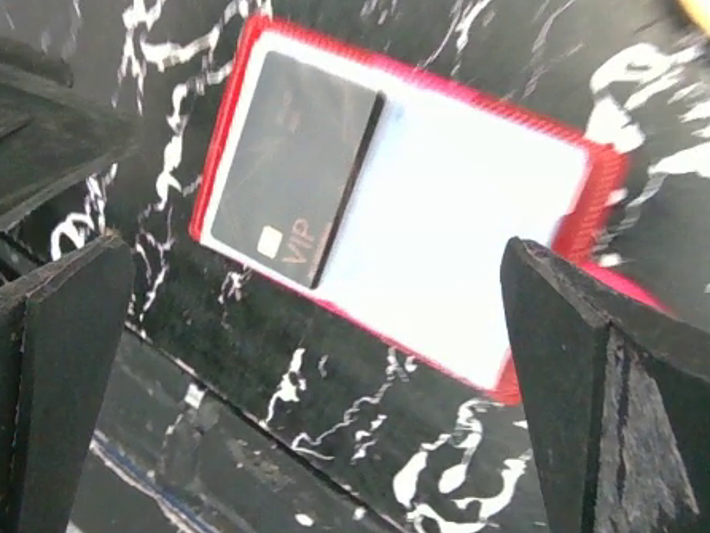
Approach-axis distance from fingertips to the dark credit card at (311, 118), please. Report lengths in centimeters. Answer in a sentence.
The fingertips would draw even with the dark credit card at (311, 118) after a forward move of 10.8 cm.

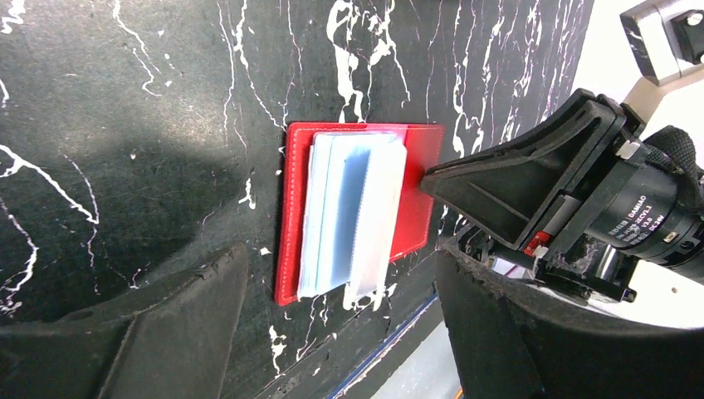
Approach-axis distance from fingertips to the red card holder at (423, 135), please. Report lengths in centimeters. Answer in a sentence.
The fingertips would draw even with the red card holder at (423, 135) after a forward move of 12.3 cm.

